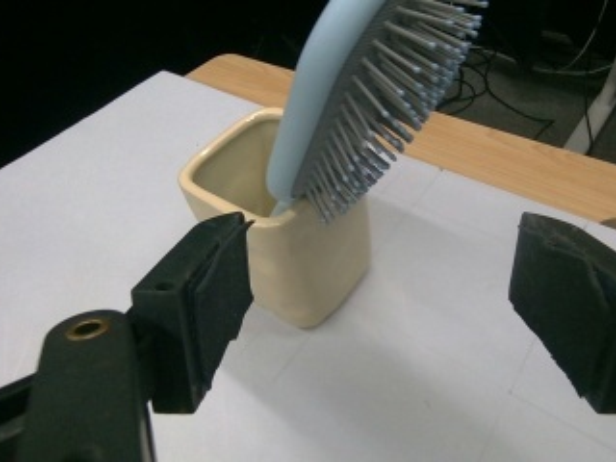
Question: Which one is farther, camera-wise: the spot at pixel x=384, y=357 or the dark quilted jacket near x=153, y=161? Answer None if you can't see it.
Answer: None

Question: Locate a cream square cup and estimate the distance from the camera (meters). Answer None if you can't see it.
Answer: x=272, y=239, 0.20m

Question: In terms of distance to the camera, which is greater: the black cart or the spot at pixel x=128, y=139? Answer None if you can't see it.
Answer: None

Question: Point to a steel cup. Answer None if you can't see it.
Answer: None

